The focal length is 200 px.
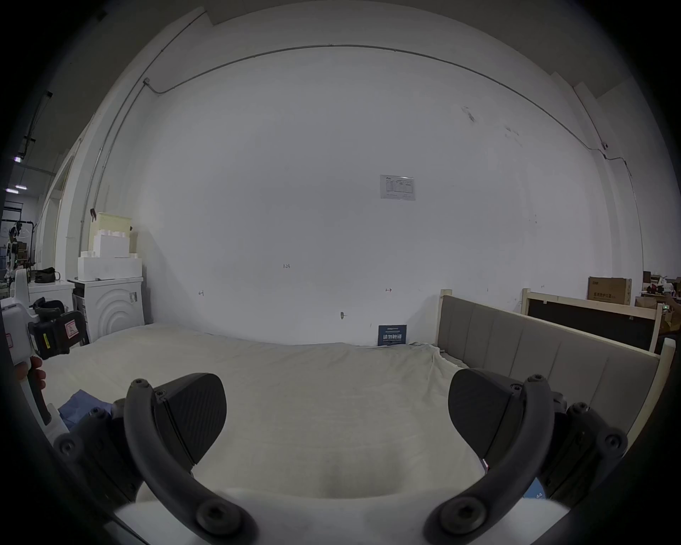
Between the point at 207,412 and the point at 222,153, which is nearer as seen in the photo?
the point at 207,412

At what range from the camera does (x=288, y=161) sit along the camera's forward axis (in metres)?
1.155

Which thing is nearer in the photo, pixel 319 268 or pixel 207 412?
pixel 207 412

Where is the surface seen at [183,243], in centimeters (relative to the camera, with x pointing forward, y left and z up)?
(117.2, 115.1, 21.5)

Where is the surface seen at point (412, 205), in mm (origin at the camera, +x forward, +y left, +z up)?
(1154, -440, 415)

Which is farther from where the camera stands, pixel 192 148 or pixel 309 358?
pixel 192 148

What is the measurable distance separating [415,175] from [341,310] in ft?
3.180

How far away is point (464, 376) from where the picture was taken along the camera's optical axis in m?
0.074

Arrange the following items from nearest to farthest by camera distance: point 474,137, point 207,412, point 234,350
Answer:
point 207,412, point 234,350, point 474,137

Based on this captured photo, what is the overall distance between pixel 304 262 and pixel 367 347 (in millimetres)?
611

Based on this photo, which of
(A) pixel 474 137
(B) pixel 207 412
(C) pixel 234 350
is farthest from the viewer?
(A) pixel 474 137

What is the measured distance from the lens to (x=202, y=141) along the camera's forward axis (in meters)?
1.154

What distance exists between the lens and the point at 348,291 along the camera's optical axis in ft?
3.835

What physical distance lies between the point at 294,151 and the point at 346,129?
38.1 centimetres

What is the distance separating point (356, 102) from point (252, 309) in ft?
5.348

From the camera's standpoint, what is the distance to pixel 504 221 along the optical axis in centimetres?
114.0

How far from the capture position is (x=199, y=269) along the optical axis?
46.21 inches

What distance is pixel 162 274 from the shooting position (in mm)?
1178

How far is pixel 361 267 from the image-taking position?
1.166m

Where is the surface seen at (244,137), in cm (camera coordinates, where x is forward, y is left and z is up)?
(115.3, 71.0, 99.9)

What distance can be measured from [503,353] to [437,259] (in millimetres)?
749

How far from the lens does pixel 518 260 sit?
1.144 m

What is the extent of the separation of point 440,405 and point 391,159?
1.324 m
